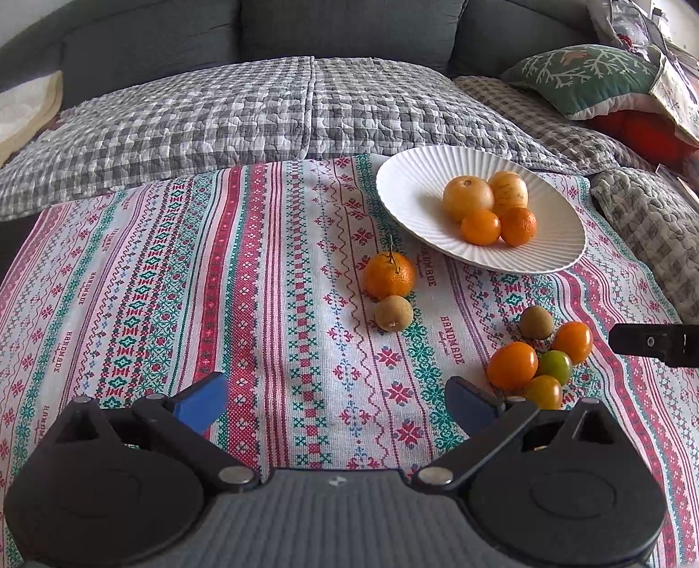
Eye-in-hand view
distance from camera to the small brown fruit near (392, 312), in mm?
226

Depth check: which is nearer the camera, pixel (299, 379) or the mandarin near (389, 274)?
pixel (299, 379)

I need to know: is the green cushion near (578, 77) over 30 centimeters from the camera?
yep

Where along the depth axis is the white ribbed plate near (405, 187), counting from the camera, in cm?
32.2

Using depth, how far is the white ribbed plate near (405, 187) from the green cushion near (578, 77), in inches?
18.7

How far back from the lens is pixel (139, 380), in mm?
192

